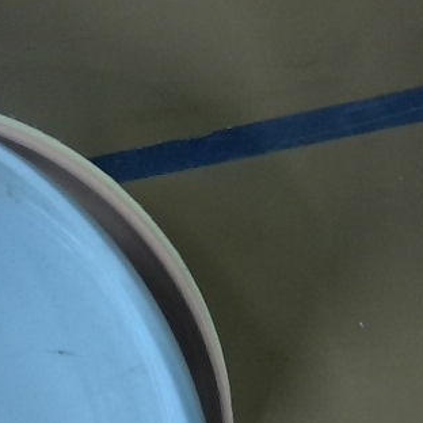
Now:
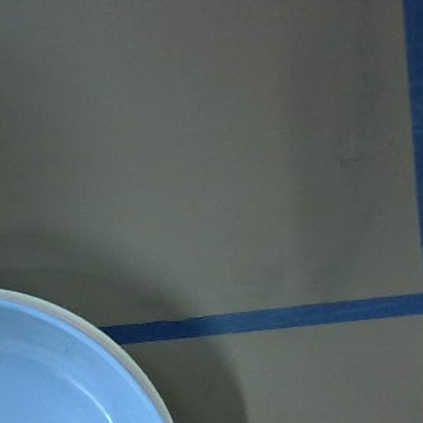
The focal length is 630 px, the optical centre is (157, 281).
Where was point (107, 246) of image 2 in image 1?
[82, 28]
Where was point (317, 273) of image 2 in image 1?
[415, 35]
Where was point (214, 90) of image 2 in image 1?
out of view
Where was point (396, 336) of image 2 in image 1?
out of view
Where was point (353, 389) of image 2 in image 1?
out of view
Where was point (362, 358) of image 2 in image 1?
out of view
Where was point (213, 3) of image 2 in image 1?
out of view
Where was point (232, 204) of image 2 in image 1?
out of view
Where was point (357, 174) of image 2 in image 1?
out of view
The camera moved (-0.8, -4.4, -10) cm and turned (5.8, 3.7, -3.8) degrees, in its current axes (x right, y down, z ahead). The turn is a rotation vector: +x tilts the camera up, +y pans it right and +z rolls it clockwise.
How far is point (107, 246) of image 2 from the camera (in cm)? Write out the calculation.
Match in image 1: (82, 28)
Lens distortion: small
With the camera's turn undone = (82, 28) rotated by (-5.8, -3.7, 3.8) degrees = (58, 92)
Shift in y = 92 − 246 = -154 px
Pixels from centre = 92 − 281 = -189 px
Depth = (focal length × move down − pixels from centre × move ahead) ÷ shift = (630 × (-4.4) − (-189) × (-10)) ÷ (-154) = (-2772 − 1890) ÷ (-154) = -4662 ÷ (-154) = 30.3 cm
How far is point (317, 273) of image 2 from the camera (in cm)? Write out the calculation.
Match in image 1: (415, 35)
Lens distortion: small
With the camera's turn undone = (415, 35) rotated by (-5.8, -3.7, 3.8) degrees = (374, 126)
Shift in y = 126 − 273 = -147 px
Pixels from centre = 126 − 281 = -155 px
Depth = (focal length × move down − pixels from centre × move ahead) ÷ shift = (630 × (-4.4) − (-155) × (-10)) ÷ (-147) = (-2772 − 1550) ÷ (-147) = -4322 ÷ (-147) = 29.4 cm
